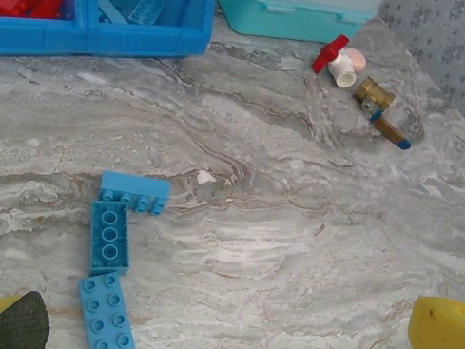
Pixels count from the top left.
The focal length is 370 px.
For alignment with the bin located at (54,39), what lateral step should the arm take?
left by 18.1 cm
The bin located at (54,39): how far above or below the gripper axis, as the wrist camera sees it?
up by 3.4 cm
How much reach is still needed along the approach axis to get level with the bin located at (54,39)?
35.0 cm
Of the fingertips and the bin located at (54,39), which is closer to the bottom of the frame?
the fingertips
